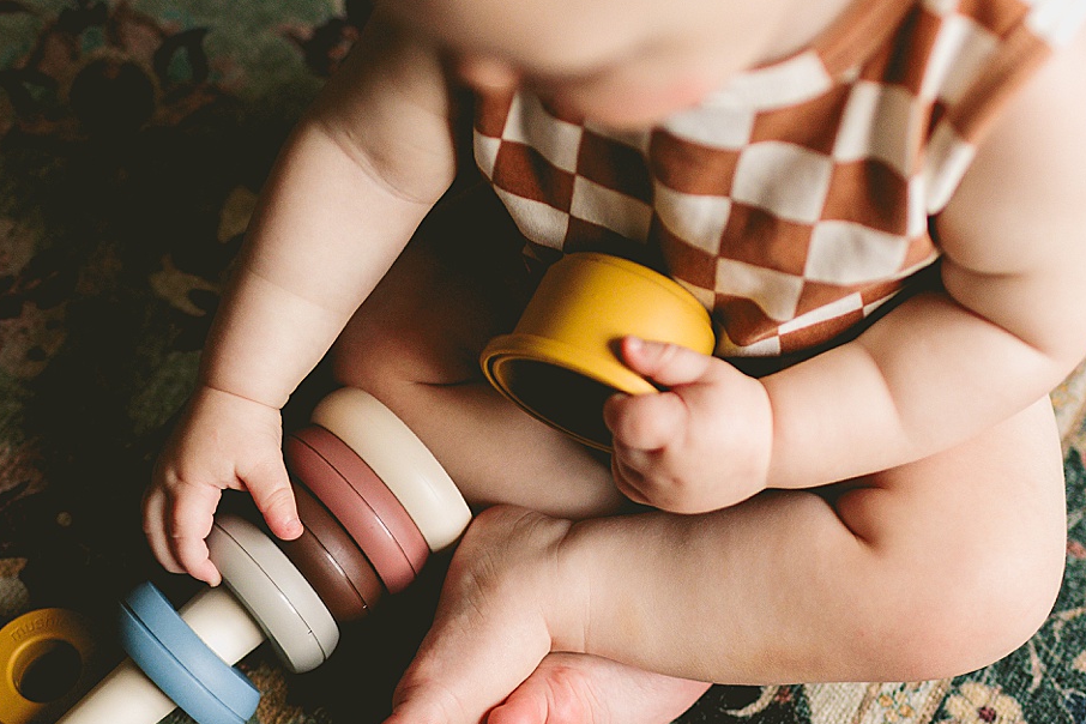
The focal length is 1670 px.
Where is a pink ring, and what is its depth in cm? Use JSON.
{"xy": [359, 505], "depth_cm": 59.1}
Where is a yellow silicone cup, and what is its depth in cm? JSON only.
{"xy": [586, 341], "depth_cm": 52.7}
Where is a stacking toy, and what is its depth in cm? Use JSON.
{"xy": [269, 585], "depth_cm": 58.5}
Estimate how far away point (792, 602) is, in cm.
57.8
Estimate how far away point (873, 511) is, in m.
0.58
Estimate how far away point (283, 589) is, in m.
0.59
